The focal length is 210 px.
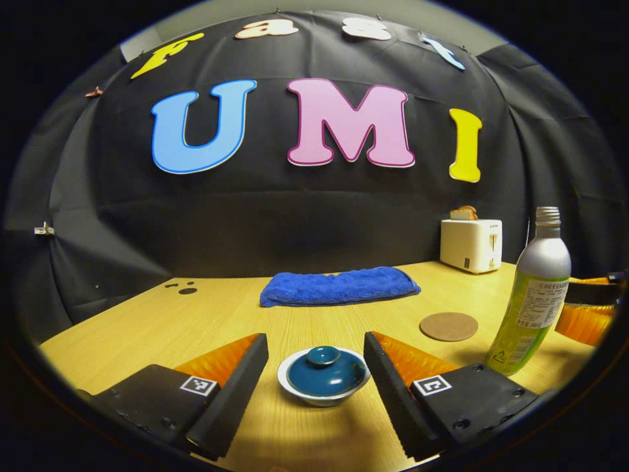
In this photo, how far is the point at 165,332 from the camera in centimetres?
26.1

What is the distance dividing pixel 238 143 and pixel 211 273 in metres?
0.44

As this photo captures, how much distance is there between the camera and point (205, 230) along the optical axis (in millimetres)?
551

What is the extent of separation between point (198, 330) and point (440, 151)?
83.8cm

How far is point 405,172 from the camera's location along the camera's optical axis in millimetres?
575

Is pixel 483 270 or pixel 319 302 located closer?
pixel 319 302

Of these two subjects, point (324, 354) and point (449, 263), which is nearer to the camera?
point (324, 354)

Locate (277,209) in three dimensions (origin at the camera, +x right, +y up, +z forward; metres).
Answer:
(-0.100, 0.081, 0.563)

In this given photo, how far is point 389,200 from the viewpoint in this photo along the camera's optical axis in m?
0.60

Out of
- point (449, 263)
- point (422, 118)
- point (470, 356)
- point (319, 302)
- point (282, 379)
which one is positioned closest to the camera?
point (282, 379)

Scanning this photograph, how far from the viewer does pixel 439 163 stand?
22.56 inches

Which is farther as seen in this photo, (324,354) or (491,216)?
(491,216)

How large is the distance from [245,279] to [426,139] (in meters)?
0.77

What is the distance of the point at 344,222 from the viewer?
1.964 ft

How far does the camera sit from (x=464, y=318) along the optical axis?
258mm

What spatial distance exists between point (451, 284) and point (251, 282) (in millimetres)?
547

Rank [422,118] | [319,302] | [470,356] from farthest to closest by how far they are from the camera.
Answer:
1. [422,118]
2. [319,302]
3. [470,356]

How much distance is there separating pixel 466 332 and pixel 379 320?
0.15 m

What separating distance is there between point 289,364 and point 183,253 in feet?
1.84

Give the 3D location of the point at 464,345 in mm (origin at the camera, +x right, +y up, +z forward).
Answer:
(196, -162, 187)

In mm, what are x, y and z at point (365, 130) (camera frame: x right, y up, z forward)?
(142, 339, 516)

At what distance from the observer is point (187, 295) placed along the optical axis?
46.9 centimetres

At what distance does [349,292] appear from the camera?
16.77 inches
